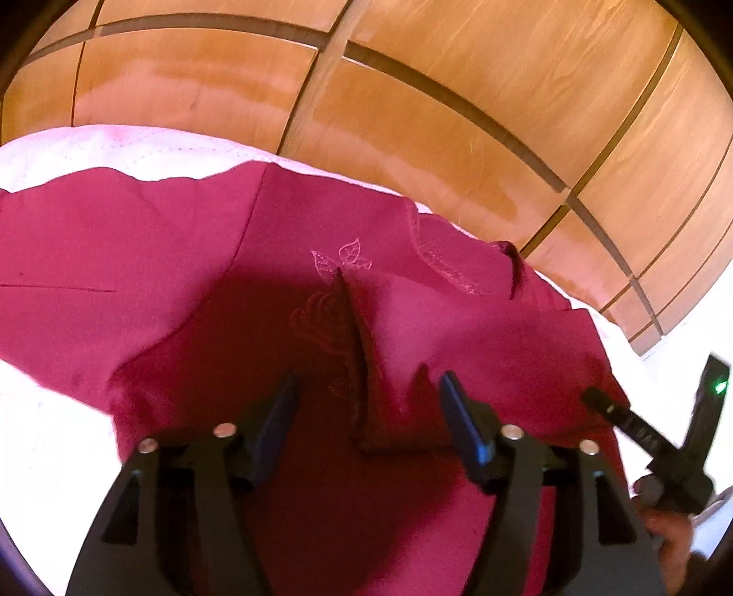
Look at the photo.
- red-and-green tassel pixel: not visible
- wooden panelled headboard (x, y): x=412, y=92
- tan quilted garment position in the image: not in the image
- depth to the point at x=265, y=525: 69 millimeters
